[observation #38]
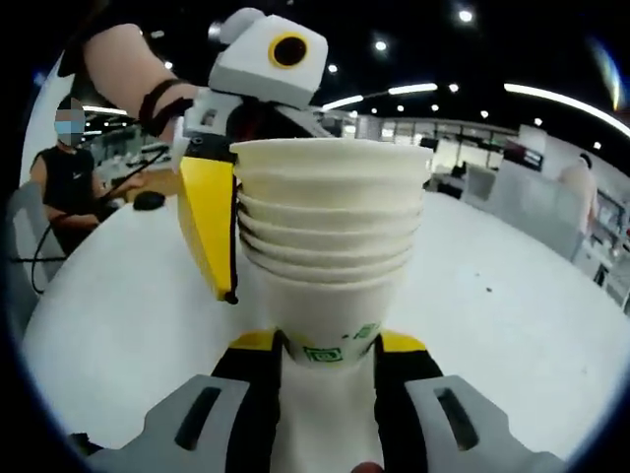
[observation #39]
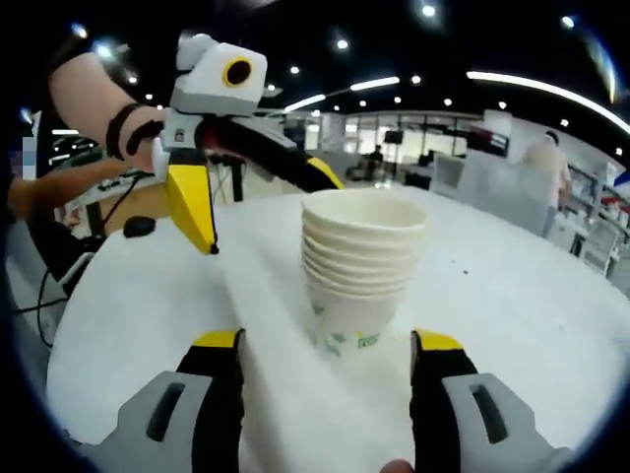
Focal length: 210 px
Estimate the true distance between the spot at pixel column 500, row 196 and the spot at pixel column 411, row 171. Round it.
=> 4.02 metres
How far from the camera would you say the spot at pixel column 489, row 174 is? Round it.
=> 0.66 metres
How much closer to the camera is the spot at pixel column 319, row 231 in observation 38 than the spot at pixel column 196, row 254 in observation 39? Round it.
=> 0.22 metres
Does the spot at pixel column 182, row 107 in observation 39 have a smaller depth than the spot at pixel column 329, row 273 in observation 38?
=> no
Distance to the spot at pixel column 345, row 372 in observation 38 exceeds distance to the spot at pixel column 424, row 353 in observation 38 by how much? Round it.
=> 0.03 metres
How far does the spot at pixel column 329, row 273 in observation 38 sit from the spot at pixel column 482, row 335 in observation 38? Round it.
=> 0.18 metres
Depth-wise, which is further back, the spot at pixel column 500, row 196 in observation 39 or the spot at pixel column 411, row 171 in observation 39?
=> the spot at pixel column 411, row 171 in observation 39
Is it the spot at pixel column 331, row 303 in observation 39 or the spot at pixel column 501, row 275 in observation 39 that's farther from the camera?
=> the spot at pixel column 501, row 275 in observation 39
